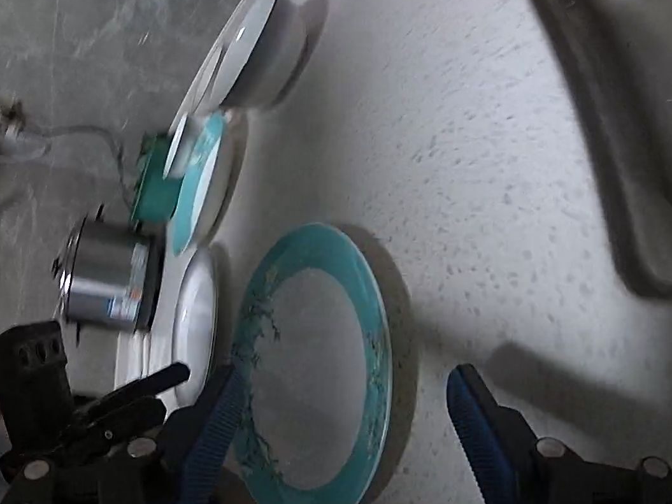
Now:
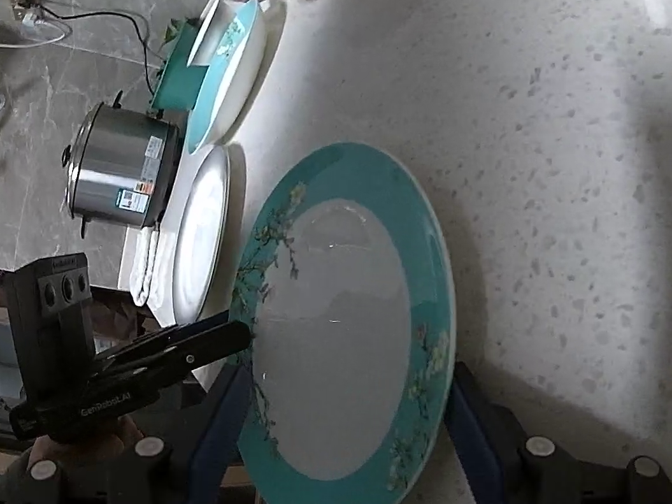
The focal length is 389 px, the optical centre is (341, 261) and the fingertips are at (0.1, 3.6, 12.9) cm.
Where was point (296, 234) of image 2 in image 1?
[274, 306]
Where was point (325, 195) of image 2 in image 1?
[293, 270]
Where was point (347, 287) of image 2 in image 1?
[317, 338]
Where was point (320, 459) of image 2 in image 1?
[309, 474]
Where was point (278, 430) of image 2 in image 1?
[280, 465]
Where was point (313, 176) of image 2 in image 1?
[282, 257]
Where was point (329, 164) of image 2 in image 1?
[294, 245]
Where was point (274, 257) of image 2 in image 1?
[259, 329]
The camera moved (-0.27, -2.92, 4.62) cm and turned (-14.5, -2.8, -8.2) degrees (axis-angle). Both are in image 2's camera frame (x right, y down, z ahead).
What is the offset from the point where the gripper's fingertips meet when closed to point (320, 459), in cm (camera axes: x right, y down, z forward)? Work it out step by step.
In image 1: (309, 474)
Lens distortion: large, but it has little effect on this depth
Corrected for the turn = (309, 474) rotated by (14.5, 2.8, 8.2) degrees = (310, 355)
Parallax in y = 355 - 459 = -104 px
Pixels from centre = 355 - 261 = 94 px
Depth = (focal length × move down - pixels from centre × move ahead) / parallax = (389 × (-2.92) - 94 × 4.62) / (-104) = (-1135.88 - 434.28) / (-104) = -1570.16 / (-104) = 15.1 cm
Right of the camera ≈ -0.9 cm
Down from the camera ≈ 8.5 cm
Offset = (right, down, depth) - fingertips = (-0.9, 8.5, 15.1) - (0.1, 3.6, 12.9) = (-1.0, 4.9, 2.2) cm
Is that point where the fingertips would close? no
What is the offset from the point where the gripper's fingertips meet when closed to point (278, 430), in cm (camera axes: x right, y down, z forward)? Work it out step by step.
In image 1: (280, 465)
Lens distortion: too large to triangulate
Estimated depth ≈ 18.0 cm
Right of the camera ≈ -3.2 cm
Down from the camera ≈ 8.5 cm
Offset = (right, down, depth) - fingertips = (-3.2, 8.5, 18.0) - (0.1, 3.6, 12.9) = (-3.3, 4.9, 5.1) cm
Is that point where the fingertips would close? no
